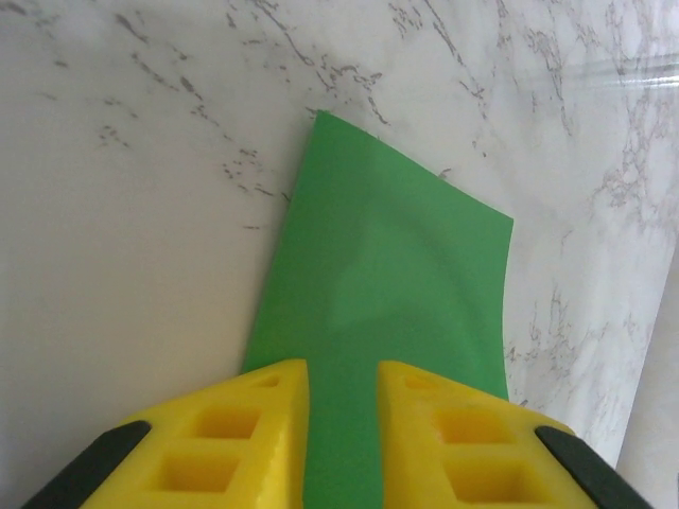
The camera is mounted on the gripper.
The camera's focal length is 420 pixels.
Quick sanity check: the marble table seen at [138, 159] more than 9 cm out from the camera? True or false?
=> False.
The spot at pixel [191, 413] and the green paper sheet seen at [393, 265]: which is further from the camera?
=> The green paper sheet seen at [393, 265] is the farther one.
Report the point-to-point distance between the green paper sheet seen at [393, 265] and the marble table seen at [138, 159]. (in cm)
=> My estimate is 6.6 cm.
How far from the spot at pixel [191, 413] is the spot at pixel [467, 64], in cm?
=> About 11.4 cm.
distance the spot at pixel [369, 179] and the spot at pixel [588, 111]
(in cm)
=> That's roughly 16.0 cm.
